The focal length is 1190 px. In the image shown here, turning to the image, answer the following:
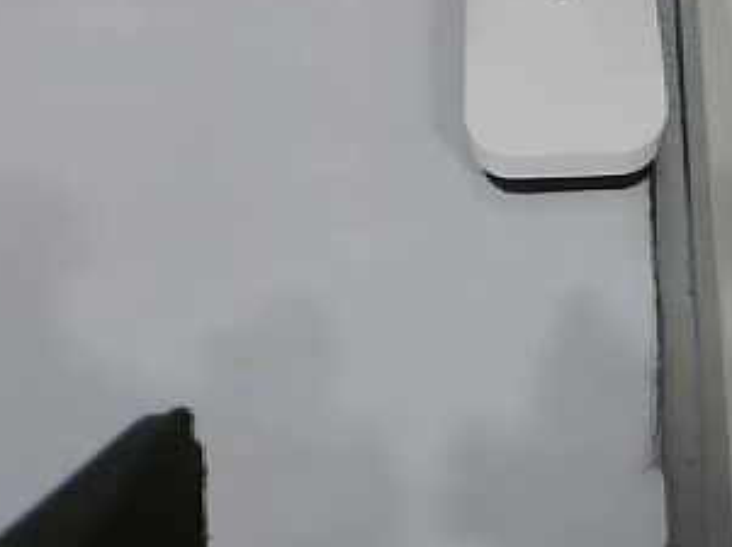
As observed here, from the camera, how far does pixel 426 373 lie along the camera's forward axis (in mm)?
332

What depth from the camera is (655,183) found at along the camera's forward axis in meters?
0.36

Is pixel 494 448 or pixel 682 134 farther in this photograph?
pixel 682 134

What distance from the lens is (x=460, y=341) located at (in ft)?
1.10

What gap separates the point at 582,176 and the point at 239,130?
11.4 cm

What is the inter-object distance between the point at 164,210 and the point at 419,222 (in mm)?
79

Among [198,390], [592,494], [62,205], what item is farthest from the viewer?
[62,205]

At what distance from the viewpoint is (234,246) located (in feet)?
1.20

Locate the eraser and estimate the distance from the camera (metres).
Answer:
(567, 32), 0.355 metres

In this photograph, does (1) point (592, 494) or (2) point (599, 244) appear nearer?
(1) point (592, 494)

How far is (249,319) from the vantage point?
350 mm

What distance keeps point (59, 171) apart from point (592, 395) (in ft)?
0.60

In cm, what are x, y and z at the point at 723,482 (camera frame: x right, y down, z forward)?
(9.3, 5.5, 30.6)

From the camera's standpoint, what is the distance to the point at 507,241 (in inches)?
13.89

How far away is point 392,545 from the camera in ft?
1.00

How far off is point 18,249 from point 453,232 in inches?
5.13

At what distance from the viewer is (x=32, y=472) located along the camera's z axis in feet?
1.09

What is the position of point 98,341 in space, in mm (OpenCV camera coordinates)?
(-75, 19, 352)
